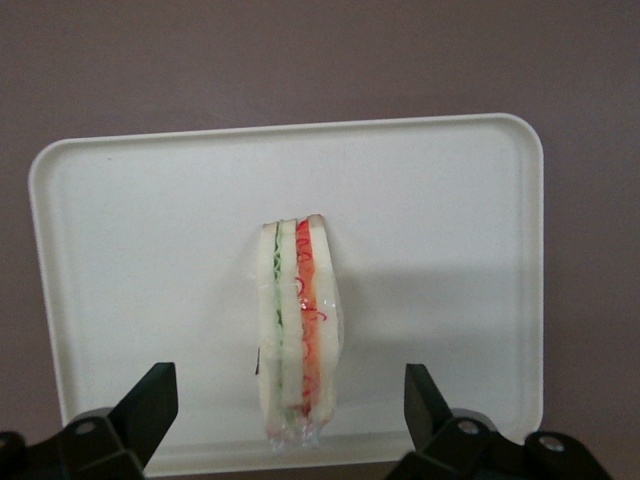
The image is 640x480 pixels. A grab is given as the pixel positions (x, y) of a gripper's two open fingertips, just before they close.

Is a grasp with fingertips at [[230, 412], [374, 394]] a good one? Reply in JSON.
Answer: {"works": true}

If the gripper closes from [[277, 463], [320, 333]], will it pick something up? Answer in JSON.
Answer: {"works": false, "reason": "slips"}

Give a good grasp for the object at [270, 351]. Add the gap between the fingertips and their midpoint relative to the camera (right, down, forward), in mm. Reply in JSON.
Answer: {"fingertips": [[238, 347], [357, 331]], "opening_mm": 74, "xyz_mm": [-15, 58, 237]}

